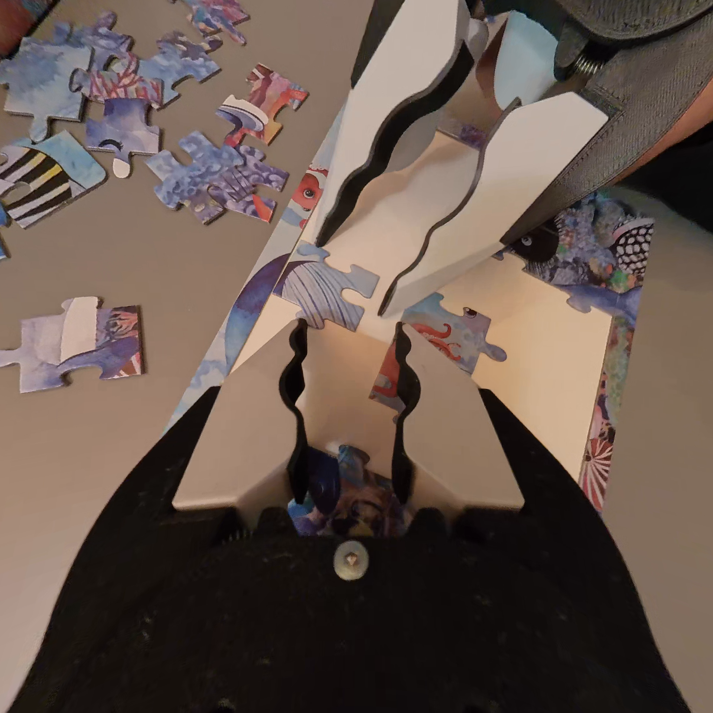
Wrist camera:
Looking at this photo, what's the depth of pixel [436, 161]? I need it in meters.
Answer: 0.186
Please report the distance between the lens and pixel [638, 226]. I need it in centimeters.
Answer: 19.9
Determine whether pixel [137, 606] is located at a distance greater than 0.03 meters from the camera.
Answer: Yes
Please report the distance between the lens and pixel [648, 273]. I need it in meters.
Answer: 0.194
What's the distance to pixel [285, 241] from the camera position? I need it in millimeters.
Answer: 161
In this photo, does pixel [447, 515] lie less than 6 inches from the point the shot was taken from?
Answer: Yes
